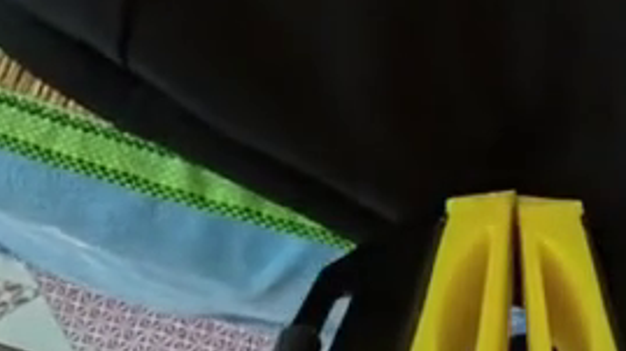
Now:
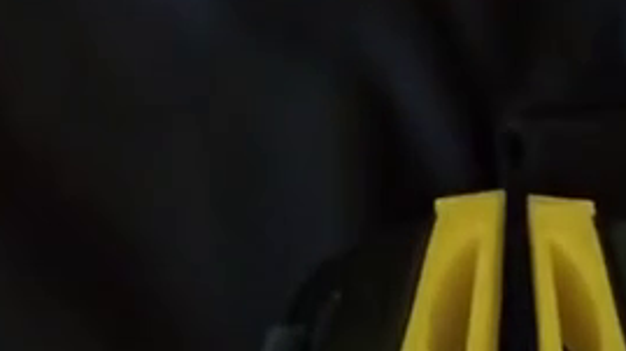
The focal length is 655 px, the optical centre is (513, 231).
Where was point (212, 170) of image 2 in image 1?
out of view
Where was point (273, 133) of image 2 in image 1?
out of view
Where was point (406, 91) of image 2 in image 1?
out of view
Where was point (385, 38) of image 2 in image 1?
out of view
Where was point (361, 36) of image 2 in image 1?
out of view
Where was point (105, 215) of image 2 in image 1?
out of view
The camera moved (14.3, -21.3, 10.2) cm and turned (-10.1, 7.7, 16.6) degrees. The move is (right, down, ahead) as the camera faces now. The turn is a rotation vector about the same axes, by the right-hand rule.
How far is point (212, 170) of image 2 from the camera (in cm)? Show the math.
Same point in image 1: out of view, so can't triangulate
Depth ≈ 23.0 cm
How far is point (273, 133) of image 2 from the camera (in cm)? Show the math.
Same point in image 1: out of view, so can't triangulate
Depth ≈ 24.1 cm
